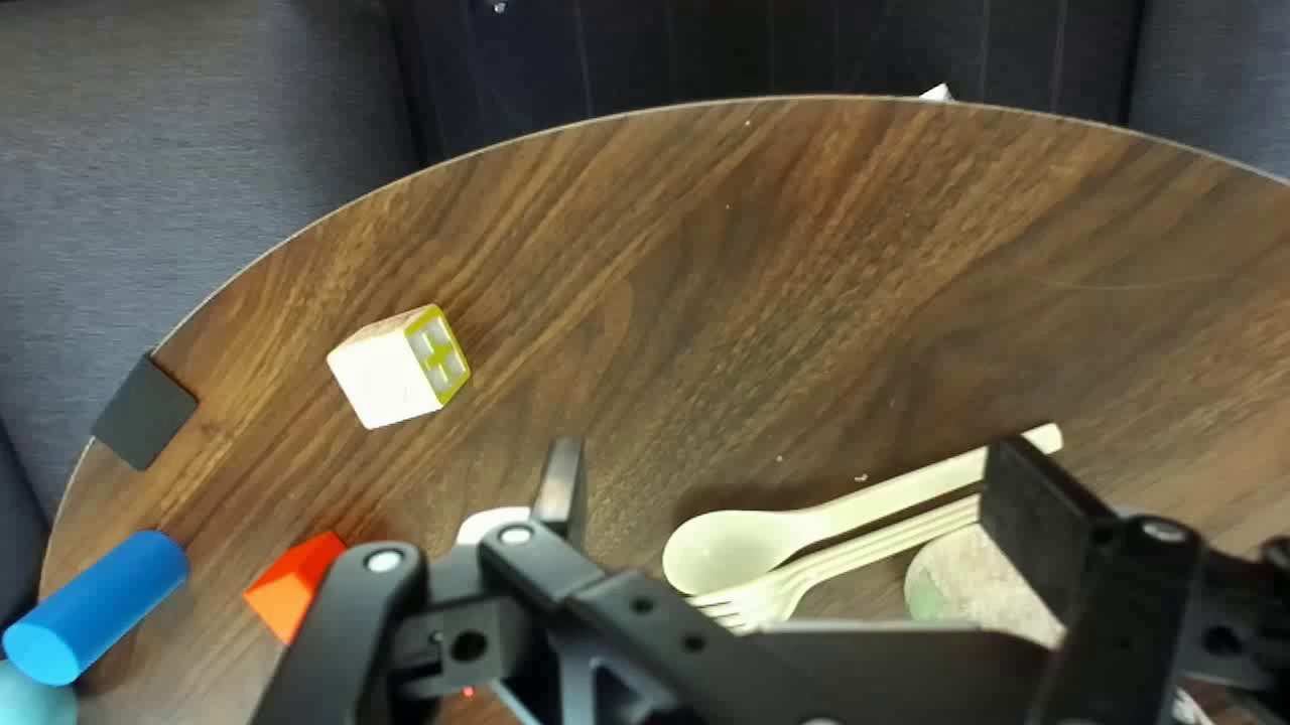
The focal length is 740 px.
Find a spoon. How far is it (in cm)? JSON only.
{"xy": [728, 545], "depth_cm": 27.6}
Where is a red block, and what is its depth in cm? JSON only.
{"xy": [279, 595], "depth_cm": 29.7}
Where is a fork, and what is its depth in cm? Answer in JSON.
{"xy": [759, 602], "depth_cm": 27.6}
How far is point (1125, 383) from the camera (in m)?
0.242
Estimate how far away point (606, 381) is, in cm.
26.9
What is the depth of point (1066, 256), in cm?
22.9
